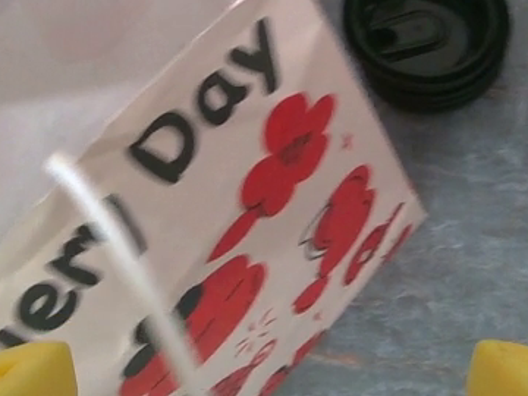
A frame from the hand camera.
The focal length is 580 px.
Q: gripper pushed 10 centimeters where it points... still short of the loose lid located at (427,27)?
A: yes
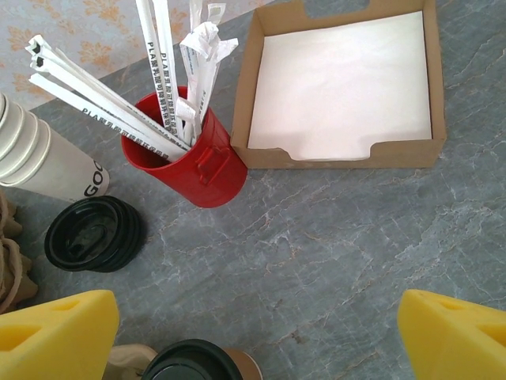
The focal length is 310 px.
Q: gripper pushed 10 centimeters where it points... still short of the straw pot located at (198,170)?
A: yes
